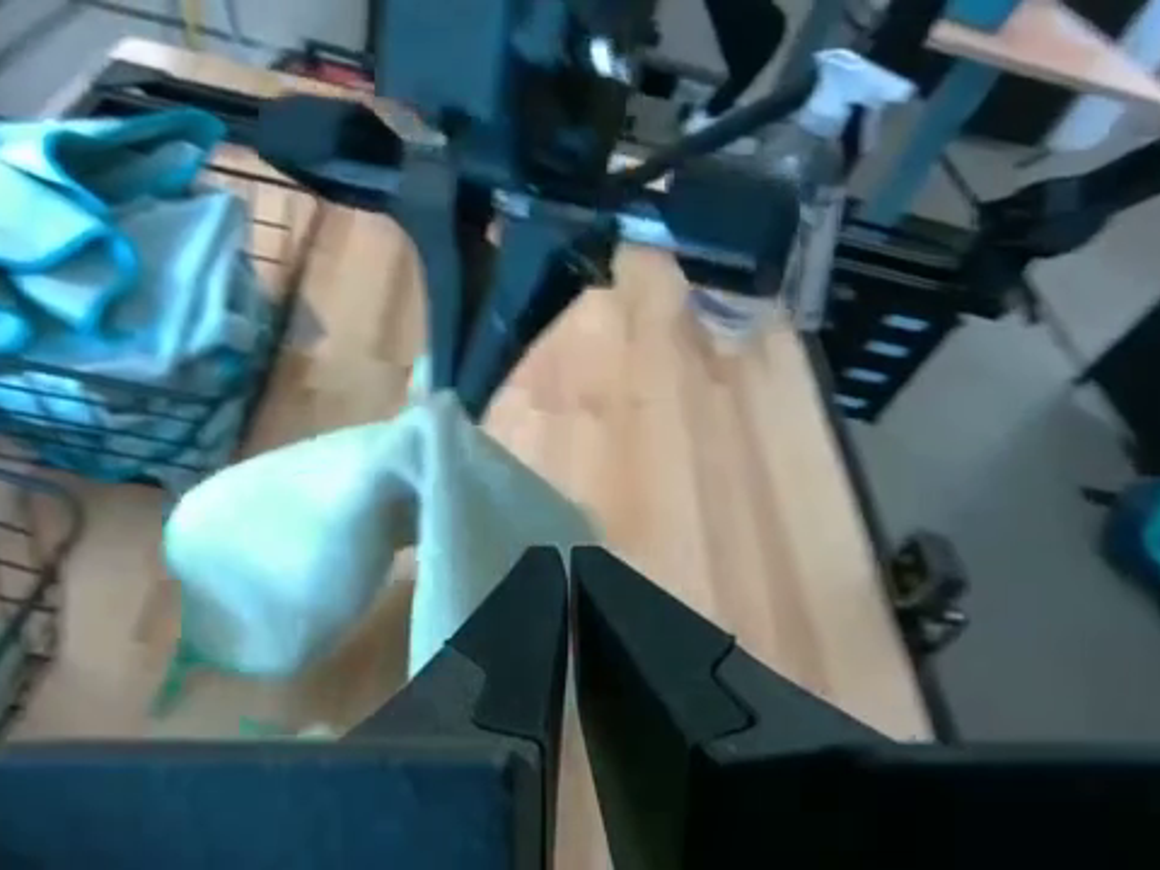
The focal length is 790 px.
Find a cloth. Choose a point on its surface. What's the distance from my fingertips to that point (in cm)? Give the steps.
Where the fingertips would meet: at (570, 579), depth ≈ 11.0 cm
Cloth: at (73, 322), depth ≈ 42.9 cm
Ahead = object depth − fingertip depth = 42.9 − 11.0 = 31.9 cm
Right of the fingertips ≈ -24.4 cm
Down from the fingertips ≈ -8.5 cm
Straight-line distance = √(ahead² + right² + down²) = √(31.9² + (-24.4)² + (-8.5)²) = 41.1 cm
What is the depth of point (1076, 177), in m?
0.809
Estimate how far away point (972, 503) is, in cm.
207.7
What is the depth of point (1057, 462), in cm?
228.4
